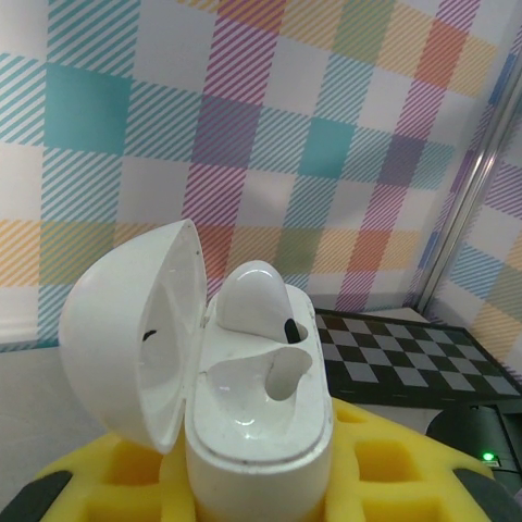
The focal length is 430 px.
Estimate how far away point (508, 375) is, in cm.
68.3
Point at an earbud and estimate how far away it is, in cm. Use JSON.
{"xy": [258, 299], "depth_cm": 7.4}
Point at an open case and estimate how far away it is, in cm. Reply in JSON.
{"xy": [258, 430], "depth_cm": 5.6}
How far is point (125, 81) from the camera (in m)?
0.480
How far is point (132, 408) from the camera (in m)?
0.054
